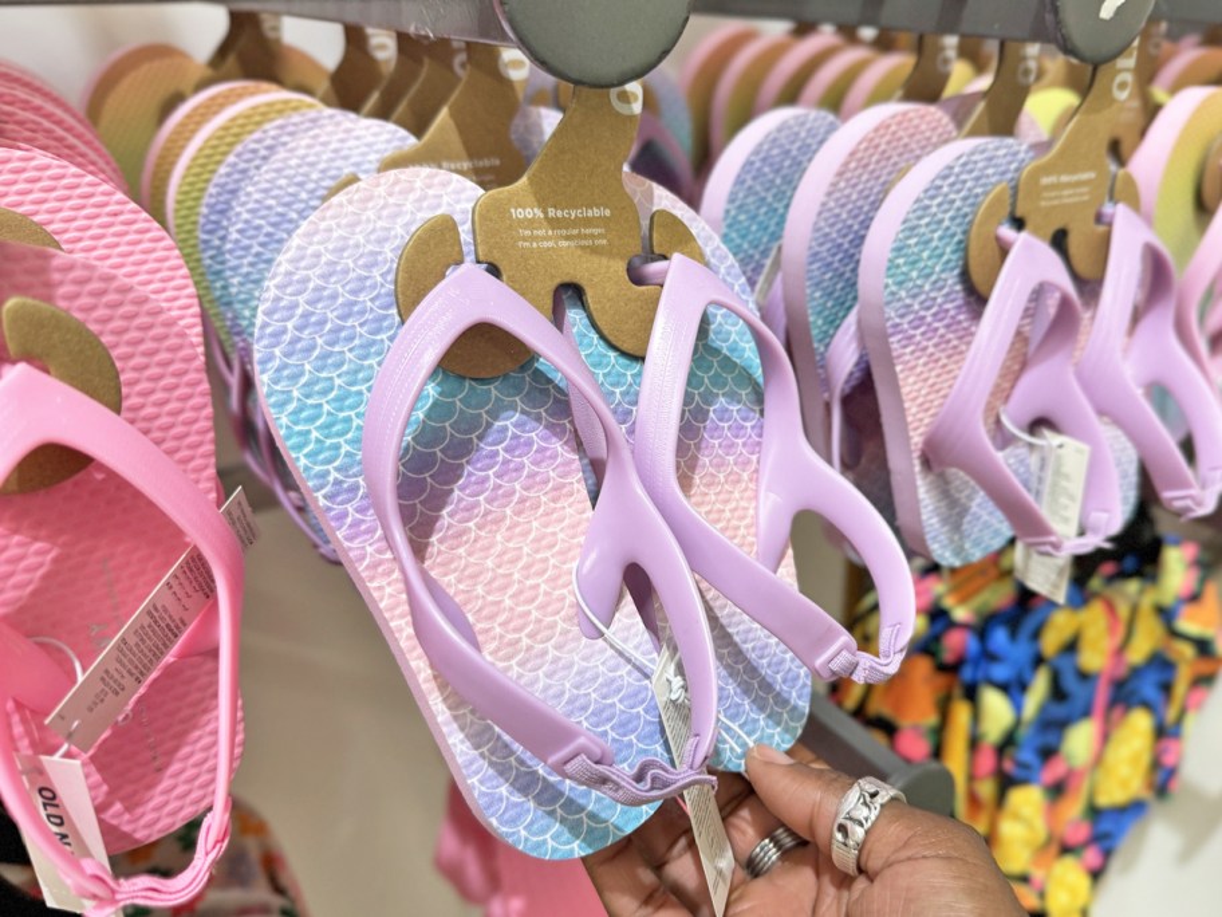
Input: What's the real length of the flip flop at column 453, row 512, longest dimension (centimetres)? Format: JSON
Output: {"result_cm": 14.7}
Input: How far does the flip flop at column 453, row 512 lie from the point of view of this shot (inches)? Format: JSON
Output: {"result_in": 10.6}
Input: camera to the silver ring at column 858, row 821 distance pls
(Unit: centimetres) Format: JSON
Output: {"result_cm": 29.9}
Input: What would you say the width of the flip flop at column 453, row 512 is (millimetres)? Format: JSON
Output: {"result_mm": 62}
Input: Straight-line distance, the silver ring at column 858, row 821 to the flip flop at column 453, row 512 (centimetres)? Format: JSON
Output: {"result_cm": 12.2}
